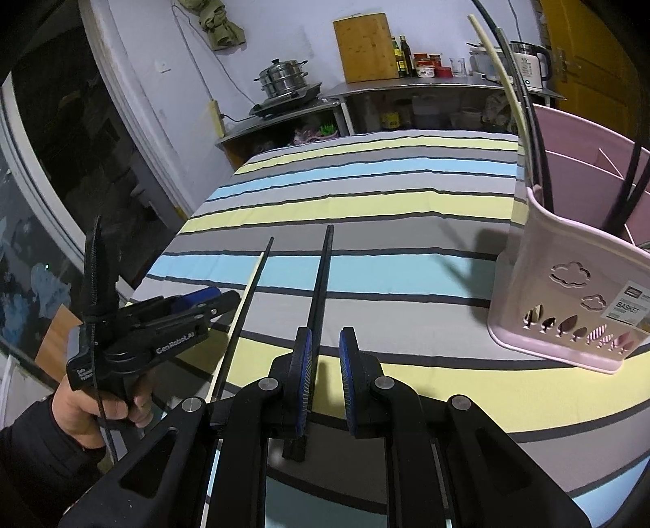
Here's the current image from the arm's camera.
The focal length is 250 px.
In this image, is the spot at pixel <189, 271> over 10 centimetres away from the camera?

yes

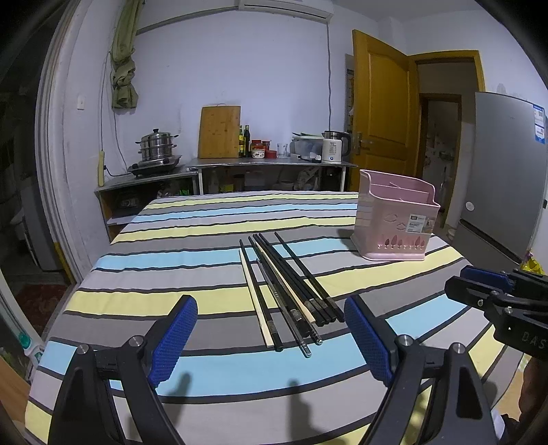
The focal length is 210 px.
In this image, is the spot at pixel <213, 206> over 25 centimetres away from the camera?

yes

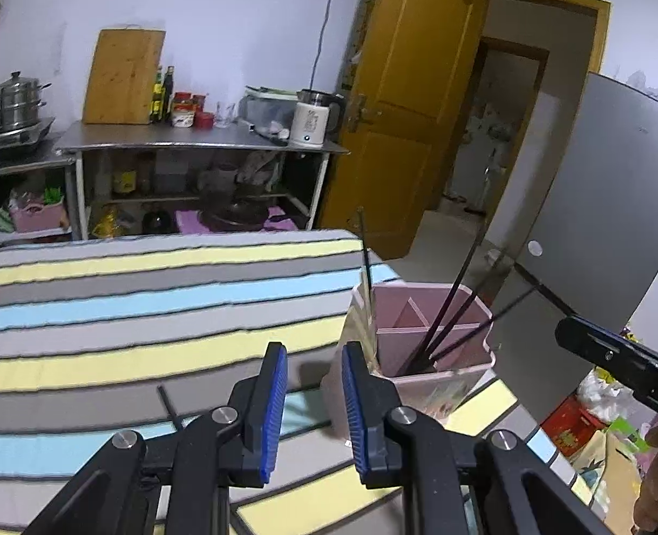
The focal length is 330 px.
In this image, is the spot at pixel <58, 214> over 200 centimetres away from the camera?

no

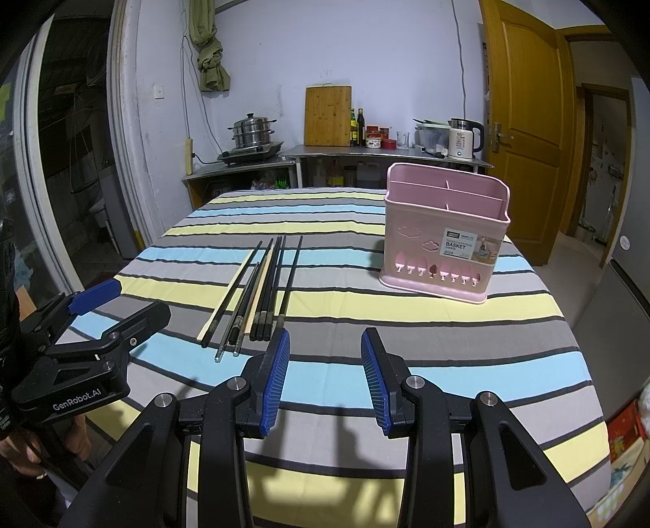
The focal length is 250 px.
In this image, is the spot at pixel <151, 232> over 80 centimetres away from the camera?

yes

